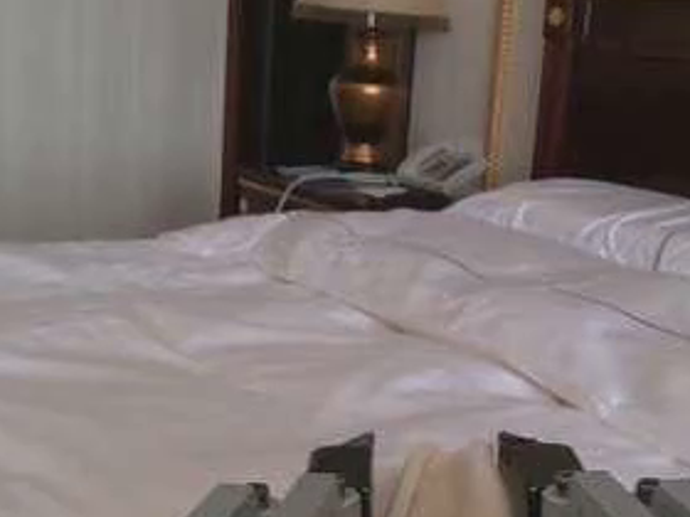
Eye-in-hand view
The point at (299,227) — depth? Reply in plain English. Relative to the camera, the point at (299,227) sits at a depth of 164cm.
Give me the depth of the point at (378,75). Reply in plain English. Along the camera's viewing axis, the point at (378,75) is 267cm out.
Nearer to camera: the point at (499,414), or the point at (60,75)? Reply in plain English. The nearer to the camera, of the point at (499,414) and the point at (60,75), is the point at (499,414).
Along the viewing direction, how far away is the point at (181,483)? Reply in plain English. Relative to the camera, the point at (181,483) sits at a depth of 76cm.
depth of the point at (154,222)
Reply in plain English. Seen from the camera, the point at (154,222) lies at a depth of 387cm.
